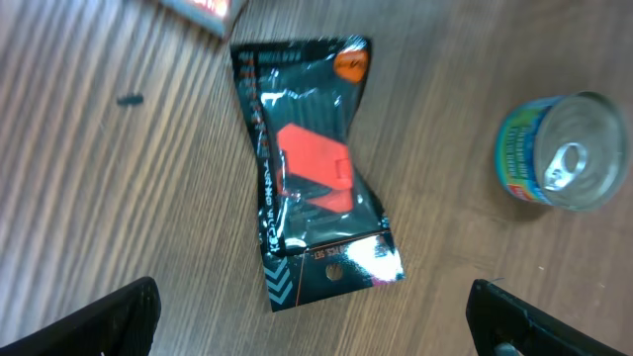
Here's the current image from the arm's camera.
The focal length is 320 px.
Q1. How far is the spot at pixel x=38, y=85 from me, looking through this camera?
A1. 6.1 in

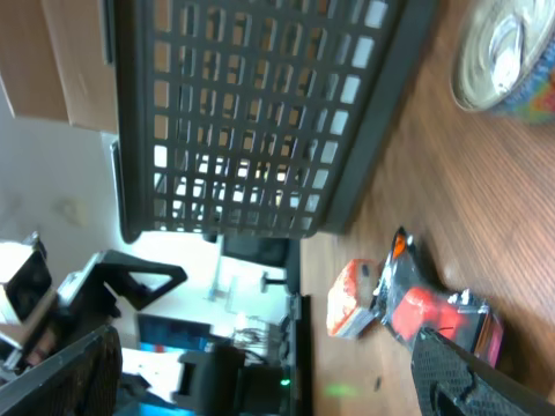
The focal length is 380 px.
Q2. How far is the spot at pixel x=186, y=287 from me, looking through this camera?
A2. 136.0 in

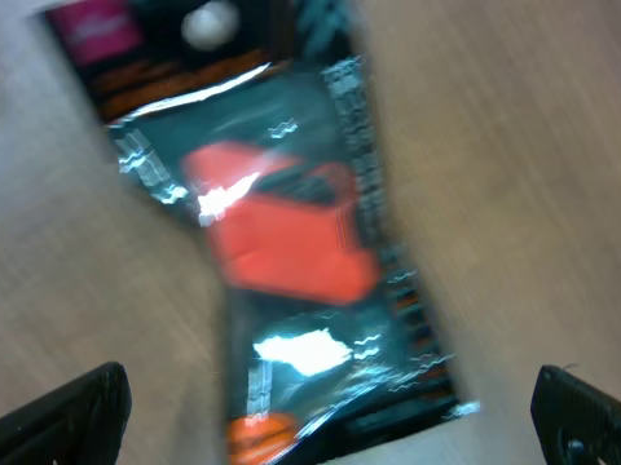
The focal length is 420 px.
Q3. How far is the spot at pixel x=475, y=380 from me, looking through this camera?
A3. 5.7 in

